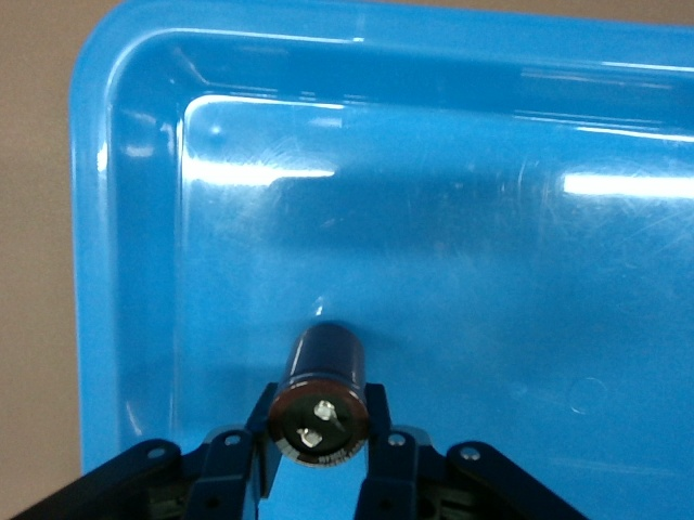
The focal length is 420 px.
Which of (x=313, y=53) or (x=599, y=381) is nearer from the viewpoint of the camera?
(x=313, y=53)

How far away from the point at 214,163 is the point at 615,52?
0.453 feet

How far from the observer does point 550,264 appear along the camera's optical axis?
0.17 metres

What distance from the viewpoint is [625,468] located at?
18.0cm

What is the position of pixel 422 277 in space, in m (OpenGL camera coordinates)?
(0.029, -0.005, -0.168)

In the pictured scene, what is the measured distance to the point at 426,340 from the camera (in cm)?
17.2

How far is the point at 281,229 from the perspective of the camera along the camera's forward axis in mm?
165

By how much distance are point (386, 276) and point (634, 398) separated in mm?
117

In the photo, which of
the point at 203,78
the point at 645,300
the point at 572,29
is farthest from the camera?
the point at 645,300

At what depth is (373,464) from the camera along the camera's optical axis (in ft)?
0.34

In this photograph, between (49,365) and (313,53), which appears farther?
(49,365)

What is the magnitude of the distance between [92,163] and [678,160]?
0.683 ft

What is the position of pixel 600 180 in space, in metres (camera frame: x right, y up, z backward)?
(0.096, 0.032, -0.160)

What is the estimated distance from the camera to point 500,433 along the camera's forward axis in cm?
17.8

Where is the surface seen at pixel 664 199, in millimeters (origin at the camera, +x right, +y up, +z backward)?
(122, 25, -162)

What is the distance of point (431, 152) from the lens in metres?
0.16

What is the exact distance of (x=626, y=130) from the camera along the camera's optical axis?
0.16 metres

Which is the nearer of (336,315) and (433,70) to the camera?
(433,70)

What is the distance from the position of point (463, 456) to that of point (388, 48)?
118mm

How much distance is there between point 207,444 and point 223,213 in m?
0.08

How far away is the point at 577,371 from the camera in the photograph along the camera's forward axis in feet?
0.57

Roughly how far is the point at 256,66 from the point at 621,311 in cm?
16.8

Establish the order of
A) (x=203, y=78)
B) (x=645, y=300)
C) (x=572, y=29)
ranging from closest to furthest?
1. (x=572, y=29)
2. (x=203, y=78)
3. (x=645, y=300)
